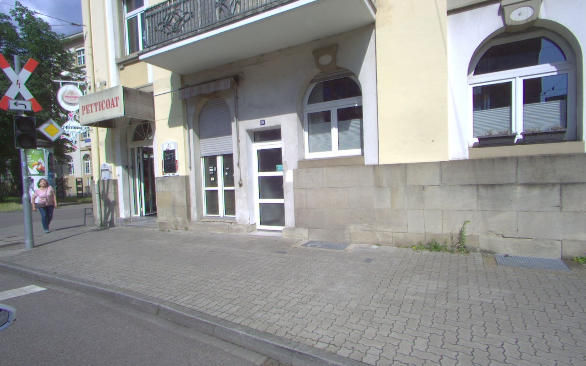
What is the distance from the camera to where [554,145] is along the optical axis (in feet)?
15.7

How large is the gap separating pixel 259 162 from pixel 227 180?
108 cm

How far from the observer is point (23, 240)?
8.57 meters

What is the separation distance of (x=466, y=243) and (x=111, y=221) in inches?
400

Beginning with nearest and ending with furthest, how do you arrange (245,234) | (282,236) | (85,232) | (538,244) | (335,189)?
(538,244) < (335,189) < (282,236) < (245,234) < (85,232)

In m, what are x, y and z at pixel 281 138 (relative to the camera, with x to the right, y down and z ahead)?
(-0.28, -1.03, 7.43)

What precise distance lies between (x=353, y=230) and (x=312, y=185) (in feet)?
4.04

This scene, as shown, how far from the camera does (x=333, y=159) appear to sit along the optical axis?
21.7 ft

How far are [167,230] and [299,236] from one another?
4.09 metres

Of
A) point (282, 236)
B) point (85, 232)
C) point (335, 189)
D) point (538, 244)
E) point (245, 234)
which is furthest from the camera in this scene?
point (85, 232)

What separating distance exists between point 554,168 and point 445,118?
1706mm

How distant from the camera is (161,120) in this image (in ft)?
29.2

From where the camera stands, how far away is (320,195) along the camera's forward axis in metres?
6.51

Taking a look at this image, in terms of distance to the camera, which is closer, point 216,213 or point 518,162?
point 518,162

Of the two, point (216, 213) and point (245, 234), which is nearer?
point (245, 234)

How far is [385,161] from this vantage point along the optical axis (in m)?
5.94

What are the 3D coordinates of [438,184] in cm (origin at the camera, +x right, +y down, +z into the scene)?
(254, 3, 541)

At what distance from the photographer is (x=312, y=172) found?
6.60 m

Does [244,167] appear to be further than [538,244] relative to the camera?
Yes

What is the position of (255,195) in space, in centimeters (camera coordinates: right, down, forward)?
(-94, 30, 786)

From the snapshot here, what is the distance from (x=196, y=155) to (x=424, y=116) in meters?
5.83

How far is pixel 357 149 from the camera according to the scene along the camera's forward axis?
6.59 m

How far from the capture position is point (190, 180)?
8551 millimetres
